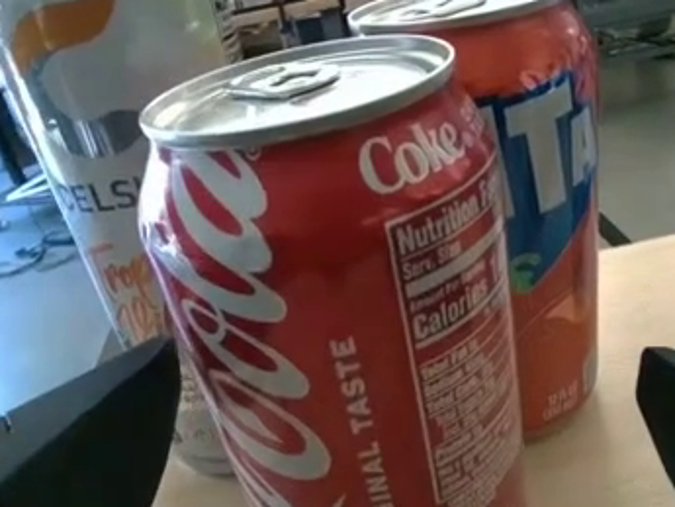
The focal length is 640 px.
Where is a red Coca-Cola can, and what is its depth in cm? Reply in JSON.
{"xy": [323, 184], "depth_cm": 8.8}
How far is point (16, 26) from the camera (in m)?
0.13
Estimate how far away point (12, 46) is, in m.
0.13
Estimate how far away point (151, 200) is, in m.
0.10
